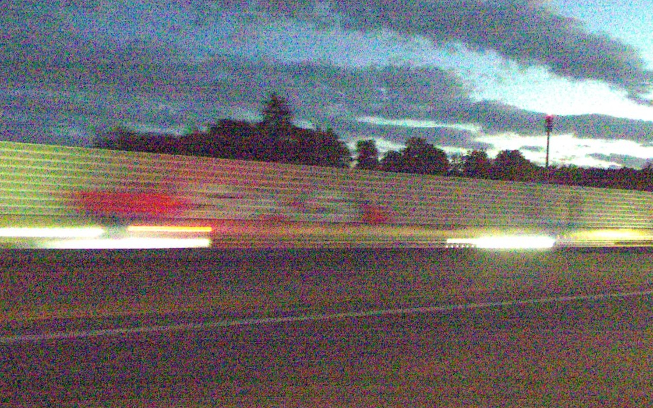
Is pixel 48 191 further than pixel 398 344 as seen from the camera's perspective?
Yes

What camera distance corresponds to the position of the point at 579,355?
6.61 meters

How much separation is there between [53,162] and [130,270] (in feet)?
63.9

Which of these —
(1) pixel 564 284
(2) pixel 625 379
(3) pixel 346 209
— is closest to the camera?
(2) pixel 625 379

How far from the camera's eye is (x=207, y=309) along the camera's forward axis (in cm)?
917

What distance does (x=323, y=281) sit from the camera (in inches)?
413

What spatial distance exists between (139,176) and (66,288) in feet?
66.2

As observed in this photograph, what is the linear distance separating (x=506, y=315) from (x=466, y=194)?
30.0 m

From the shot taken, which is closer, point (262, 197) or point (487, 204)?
point (262, 197)

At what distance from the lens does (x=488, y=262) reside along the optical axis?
41.7ft

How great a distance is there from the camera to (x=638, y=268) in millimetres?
15555

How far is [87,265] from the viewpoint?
8.50m

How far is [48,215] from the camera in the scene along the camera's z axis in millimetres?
25715

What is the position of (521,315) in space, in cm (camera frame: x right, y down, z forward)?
(326, 179, 949)

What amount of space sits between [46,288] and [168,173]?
20657 millimetres

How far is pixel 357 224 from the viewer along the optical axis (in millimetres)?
33845

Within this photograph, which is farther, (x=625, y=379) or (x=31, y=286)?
(x=31, y=286)

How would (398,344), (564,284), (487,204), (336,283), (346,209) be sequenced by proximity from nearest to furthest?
(398,344) < (336,283) < (564,284) < (346,209) < (487,204)

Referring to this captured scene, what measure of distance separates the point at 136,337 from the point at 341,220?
87.1ft

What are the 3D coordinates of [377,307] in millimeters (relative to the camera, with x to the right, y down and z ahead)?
(907, 1755, 10049)

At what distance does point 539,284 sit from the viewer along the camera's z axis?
13239 mm

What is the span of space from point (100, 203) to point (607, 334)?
939 inches

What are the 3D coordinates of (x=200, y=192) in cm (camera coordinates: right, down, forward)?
(-642, -55, 2920)
